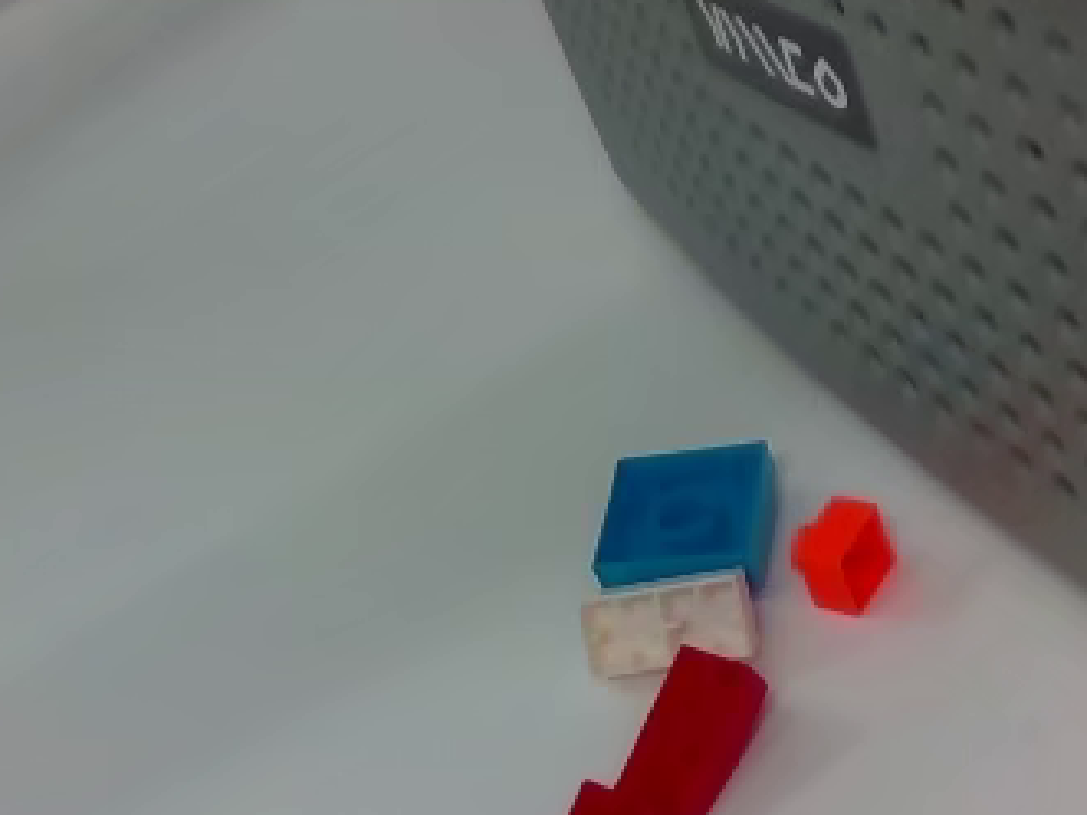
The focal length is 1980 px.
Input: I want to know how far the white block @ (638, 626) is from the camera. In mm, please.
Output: 385 mm
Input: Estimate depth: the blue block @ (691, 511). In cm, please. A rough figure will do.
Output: 40 cm
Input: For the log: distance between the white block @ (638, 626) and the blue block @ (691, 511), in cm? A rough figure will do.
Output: 3 cm
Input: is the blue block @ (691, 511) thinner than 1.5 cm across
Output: no
